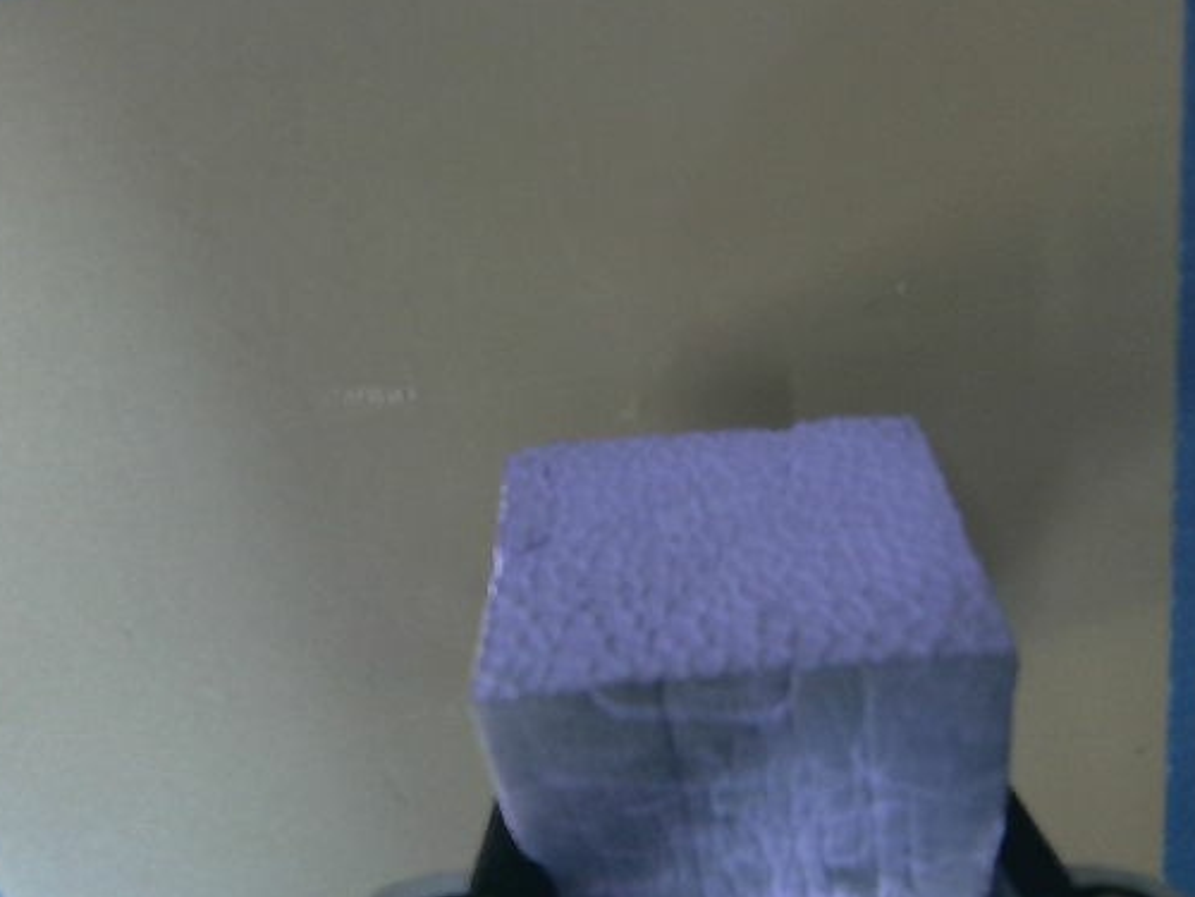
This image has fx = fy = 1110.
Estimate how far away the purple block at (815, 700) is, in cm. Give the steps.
Physical span ≈ 5.5 cm
Opposite edges: (476, 700), (1009, 700)
Span in pixels = 1009 - 476 = 533 px
Depth = focal length · physical span / span in pixels = 1110 · 5.5 / 533 = 11.5 cm
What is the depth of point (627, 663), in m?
0.11
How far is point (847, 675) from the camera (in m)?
0.11
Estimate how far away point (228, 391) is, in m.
0.18
